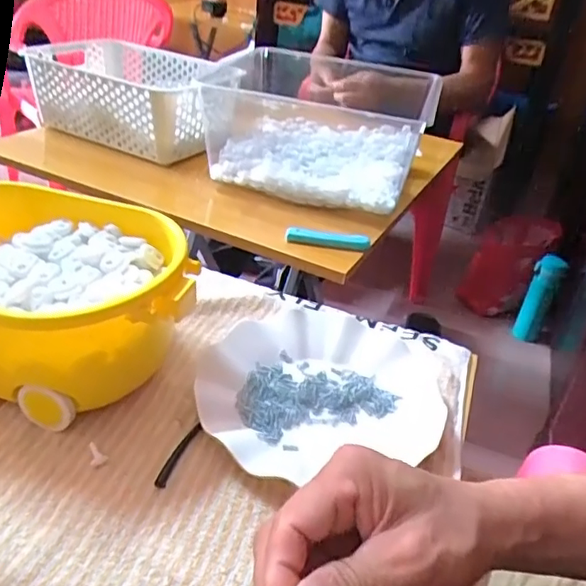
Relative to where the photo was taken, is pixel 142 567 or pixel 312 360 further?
pixel 312 360

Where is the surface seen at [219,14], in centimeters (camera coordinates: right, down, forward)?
(-25.8, -97.9, 196.0)

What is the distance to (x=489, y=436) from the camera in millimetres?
1339

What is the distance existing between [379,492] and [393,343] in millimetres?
243

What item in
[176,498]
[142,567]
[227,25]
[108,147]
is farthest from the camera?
[227,25]

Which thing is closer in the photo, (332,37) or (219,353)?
(219,353)

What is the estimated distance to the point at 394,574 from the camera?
9.42 inches

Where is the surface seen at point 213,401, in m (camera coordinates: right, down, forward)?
(-0.057, 0.079, 0.405)

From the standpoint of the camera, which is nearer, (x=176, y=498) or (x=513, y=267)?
(x=176, y=498)

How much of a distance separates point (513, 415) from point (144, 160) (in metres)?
1.051

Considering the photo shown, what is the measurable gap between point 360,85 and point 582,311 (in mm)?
789

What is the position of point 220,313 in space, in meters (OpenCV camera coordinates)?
(-0.067, 0.020, 0.521)

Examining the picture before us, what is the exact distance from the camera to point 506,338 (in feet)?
4.689

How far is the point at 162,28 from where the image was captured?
1452mm

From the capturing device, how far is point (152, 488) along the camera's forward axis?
0.358m

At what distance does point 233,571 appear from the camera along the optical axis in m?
0.319

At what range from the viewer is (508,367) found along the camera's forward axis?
4.567ft

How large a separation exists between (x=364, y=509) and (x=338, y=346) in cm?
23.0

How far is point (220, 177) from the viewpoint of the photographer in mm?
759

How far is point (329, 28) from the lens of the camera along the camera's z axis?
4.435ft

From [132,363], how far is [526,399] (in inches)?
47.92

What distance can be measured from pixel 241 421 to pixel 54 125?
0.692 metres

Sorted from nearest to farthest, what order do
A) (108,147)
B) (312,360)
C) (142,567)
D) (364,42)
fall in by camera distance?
(142,567) < (312,360) < (108,147) < (364,42)
